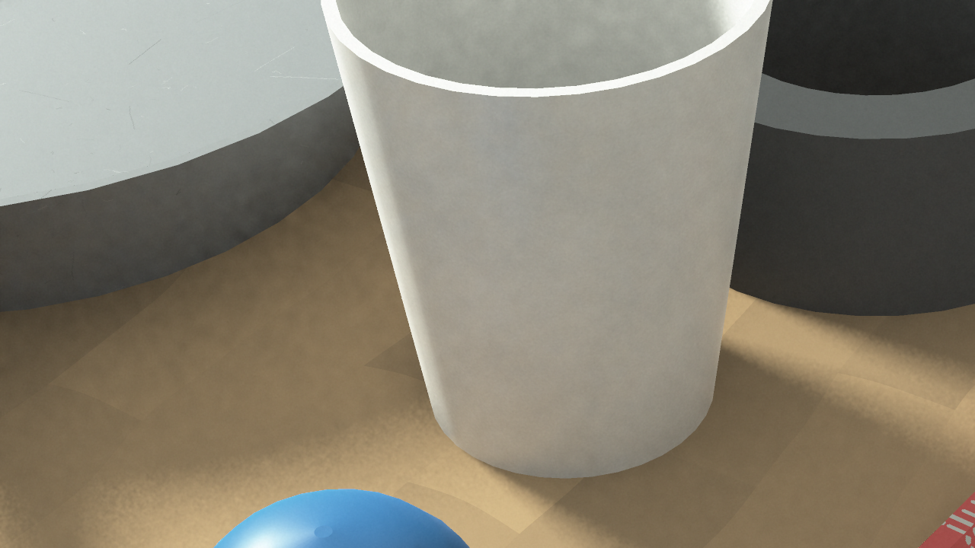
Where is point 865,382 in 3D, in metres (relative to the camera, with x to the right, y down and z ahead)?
(0.084, 0.024, 0.545)

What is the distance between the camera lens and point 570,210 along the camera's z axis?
47.3cm

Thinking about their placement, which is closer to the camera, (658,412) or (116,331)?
(658,412)

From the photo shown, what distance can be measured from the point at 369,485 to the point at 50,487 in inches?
2.74

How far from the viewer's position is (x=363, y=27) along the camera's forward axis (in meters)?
0.510

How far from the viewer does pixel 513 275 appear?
1.596 feet

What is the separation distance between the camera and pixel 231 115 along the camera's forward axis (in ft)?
2.126

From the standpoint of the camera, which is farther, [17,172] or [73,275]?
[17,172]

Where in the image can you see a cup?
(558, 210)

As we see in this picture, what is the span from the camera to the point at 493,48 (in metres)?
0.541

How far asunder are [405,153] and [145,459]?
4.21 inches

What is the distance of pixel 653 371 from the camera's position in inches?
20.06

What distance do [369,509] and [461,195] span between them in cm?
7.5

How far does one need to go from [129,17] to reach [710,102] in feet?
0.884

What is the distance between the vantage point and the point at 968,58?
0.619 m

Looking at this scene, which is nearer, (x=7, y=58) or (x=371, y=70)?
(x=371, y=70)

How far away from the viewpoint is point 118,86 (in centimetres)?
66.4

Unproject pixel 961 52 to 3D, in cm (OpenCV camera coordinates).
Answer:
(11.9, -5.6, 62.0)
